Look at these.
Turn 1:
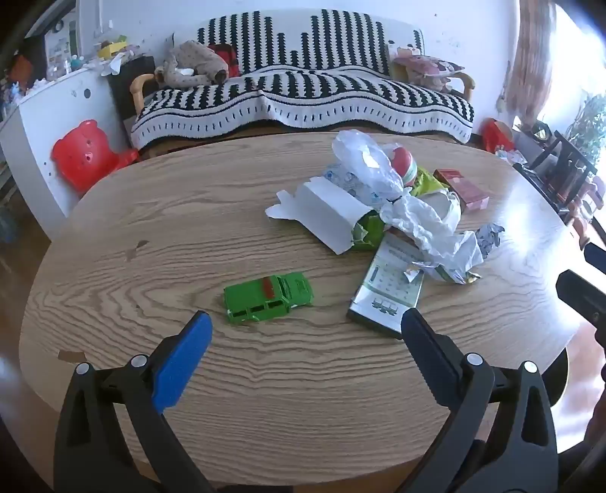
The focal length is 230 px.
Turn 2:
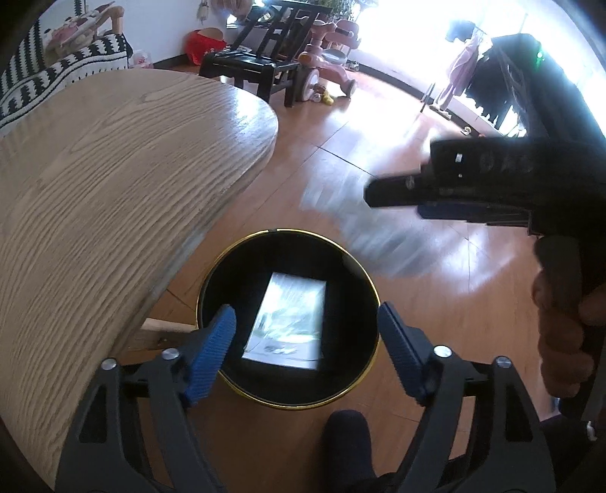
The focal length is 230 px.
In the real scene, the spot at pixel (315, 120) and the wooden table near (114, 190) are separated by 120.4 cm, point to point.
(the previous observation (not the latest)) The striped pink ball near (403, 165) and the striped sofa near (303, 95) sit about 74.2 cm from each other.
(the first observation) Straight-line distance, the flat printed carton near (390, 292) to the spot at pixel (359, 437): 13.3 cm.
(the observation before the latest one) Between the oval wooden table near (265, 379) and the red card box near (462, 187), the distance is 37.6 cm.
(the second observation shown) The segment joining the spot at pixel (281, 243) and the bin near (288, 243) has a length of 1.0 cm.
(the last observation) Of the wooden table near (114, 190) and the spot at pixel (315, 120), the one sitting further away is the spot at pixel (315, 120).
